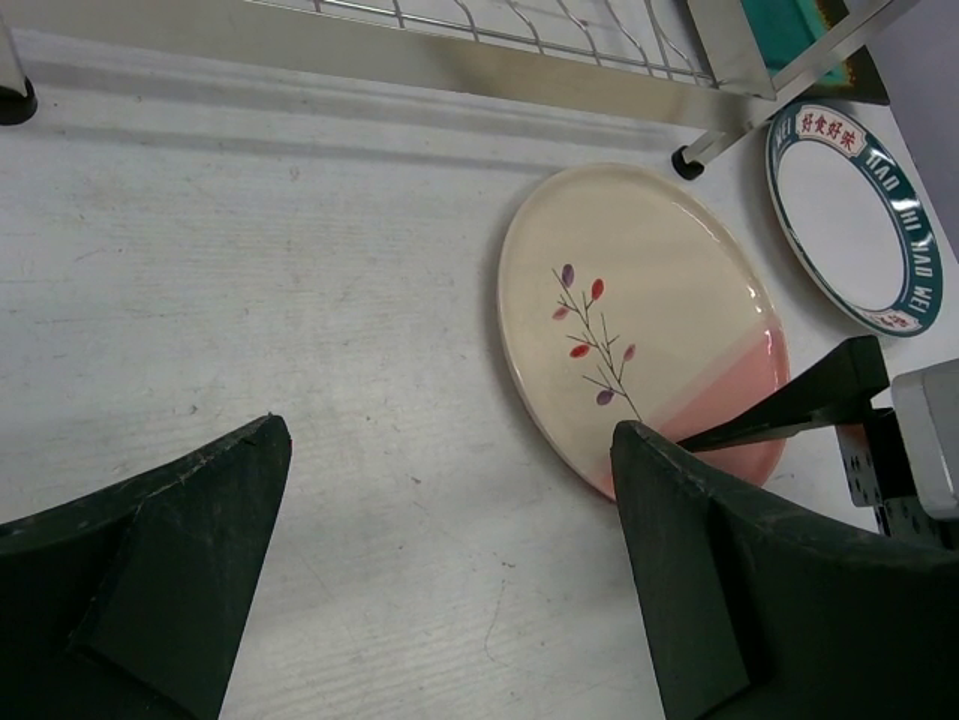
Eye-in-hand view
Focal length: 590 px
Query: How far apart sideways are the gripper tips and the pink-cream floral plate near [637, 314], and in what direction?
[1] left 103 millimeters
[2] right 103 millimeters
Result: 2
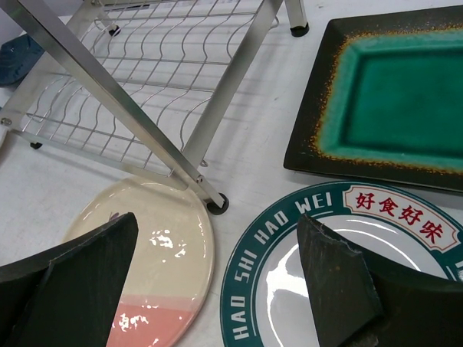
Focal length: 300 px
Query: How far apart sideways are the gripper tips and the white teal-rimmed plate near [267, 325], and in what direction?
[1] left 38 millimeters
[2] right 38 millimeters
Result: 2
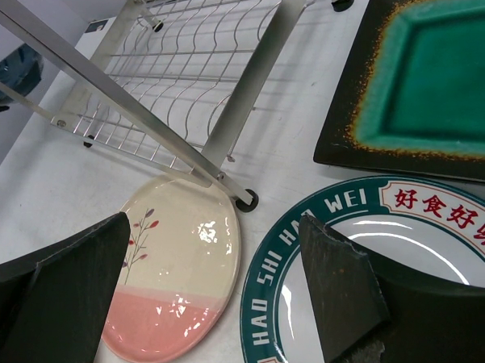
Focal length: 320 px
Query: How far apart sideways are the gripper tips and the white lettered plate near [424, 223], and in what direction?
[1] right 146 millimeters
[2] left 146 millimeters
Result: 1
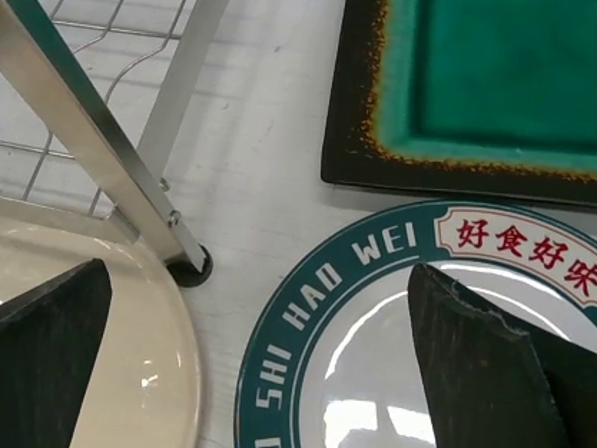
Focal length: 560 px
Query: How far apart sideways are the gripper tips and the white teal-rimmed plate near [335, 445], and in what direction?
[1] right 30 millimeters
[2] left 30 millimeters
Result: 1
